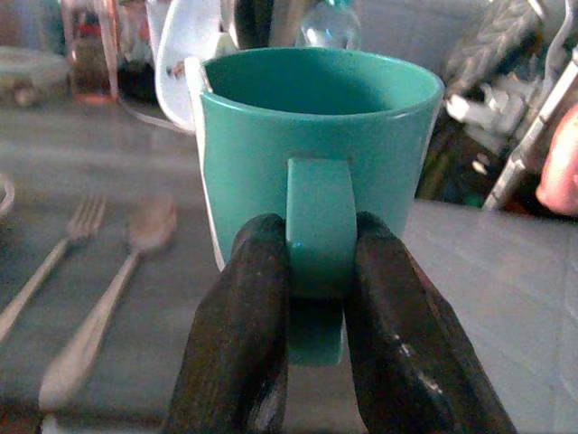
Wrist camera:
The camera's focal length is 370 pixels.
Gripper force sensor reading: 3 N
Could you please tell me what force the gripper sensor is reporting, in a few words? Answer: 3 N
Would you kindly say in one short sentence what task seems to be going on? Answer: The gripper seems to be grasping a teal mug by its handle.
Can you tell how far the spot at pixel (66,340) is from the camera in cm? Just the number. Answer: 21.4
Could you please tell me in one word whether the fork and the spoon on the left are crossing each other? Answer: No
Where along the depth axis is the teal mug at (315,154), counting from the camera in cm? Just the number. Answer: 9.1
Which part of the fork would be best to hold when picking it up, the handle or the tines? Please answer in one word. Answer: Handle
